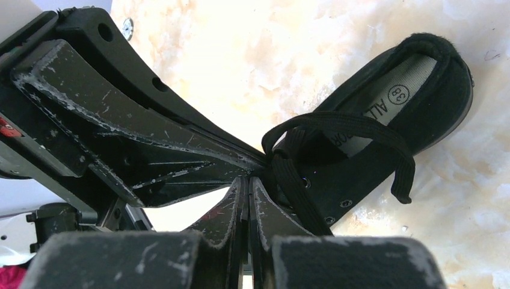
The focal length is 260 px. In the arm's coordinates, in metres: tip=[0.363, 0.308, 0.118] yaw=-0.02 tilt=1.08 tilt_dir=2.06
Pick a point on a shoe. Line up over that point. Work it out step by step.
Shoe: pixel (399, 105)
Going straight down, the gripper lands at: (327, 171)
Gap right in the image ≈ 0.062 m
Gap up in the image ≈ 0.046 m
Image right, in the arm's axes = (cos(yaw), sin(yaw)) = (cos(-0.02), sin(-0.02)) = (1.000, -0.020)
Image up, in the arm's axes = (-sin(yaw), cos(yaw)) = (0.020, 1.000)
Move = gap right · image right + gap up · image up = 0.062 · (1.000, -0.020) + 0.046 · (0.020, 1.000) = (0.063, 0.045) m
Target = tip + move = (0.363, 0.308) + (0.063, 0.045) = (0.426, 0.353) m
Distance to move = √(0.063² + 0.045²) = 0.077 m
Lined up to begin with (within 0.02 m)? 0.077 ≥ 0.02, so no
